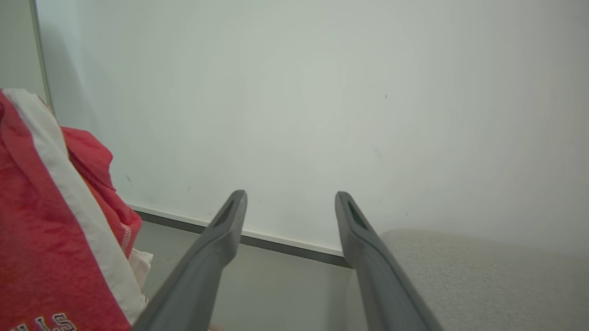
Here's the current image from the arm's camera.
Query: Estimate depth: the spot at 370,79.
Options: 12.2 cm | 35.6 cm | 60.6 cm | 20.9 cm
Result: 60.6 cm
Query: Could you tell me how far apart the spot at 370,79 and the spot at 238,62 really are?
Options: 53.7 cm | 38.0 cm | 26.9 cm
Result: 38.0 cm
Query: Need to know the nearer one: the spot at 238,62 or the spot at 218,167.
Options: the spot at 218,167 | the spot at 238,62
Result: the spot at 238,62
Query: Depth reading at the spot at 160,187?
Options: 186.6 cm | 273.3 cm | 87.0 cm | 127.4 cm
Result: 87.0 cm
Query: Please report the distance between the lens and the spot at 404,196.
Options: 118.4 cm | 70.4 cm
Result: 70.4 cm
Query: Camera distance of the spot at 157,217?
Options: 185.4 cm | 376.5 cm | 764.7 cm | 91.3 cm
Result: 91.3 cm
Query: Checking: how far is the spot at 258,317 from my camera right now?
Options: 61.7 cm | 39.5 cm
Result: 61.7 cm
